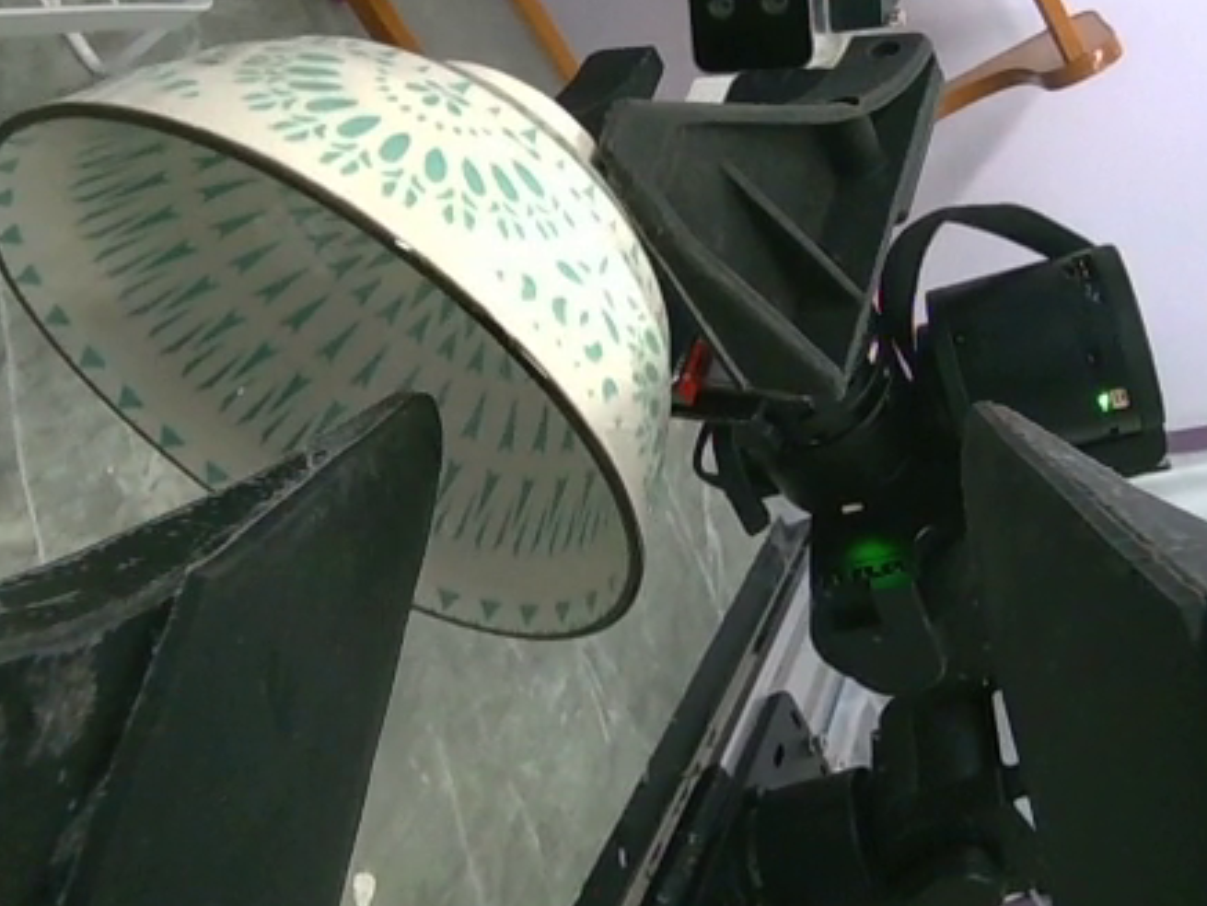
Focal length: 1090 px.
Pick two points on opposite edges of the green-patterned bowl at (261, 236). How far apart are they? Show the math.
Actual span ≈ 9.0 cm
Opposite edges: (50, 106), (660, 453)
Apparent span = √((660 − 50)² + (453 − 106)²) = 702 px
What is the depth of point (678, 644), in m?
0.543
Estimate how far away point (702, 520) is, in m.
0.620
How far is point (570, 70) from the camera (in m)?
0.684
